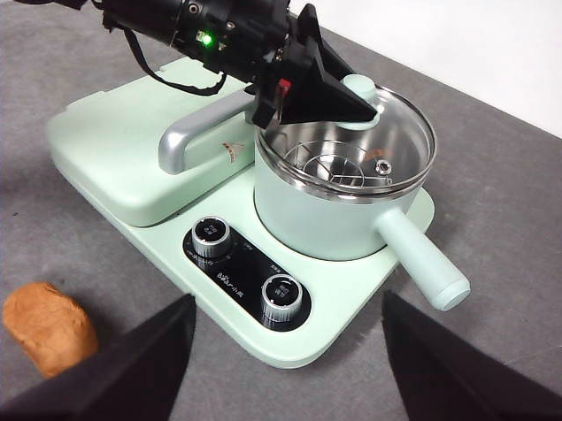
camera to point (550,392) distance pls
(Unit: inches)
around 2.8 in

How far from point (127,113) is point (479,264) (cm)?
around 41.5 cm

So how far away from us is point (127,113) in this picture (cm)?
around 42.3 cm

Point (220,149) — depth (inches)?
around 15.6 in

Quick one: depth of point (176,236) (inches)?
around 14.4 in

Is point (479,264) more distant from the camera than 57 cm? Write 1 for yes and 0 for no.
0

